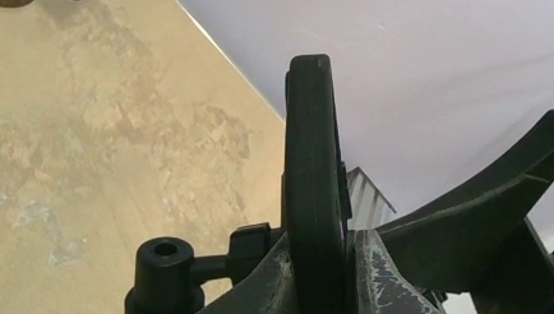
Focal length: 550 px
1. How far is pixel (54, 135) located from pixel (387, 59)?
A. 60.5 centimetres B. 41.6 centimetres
B. 41.6 centimetres
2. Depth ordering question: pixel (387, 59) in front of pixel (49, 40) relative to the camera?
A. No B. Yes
A. No
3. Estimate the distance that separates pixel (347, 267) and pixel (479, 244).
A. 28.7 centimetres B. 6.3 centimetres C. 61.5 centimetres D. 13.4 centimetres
D. 13.4 centimetres
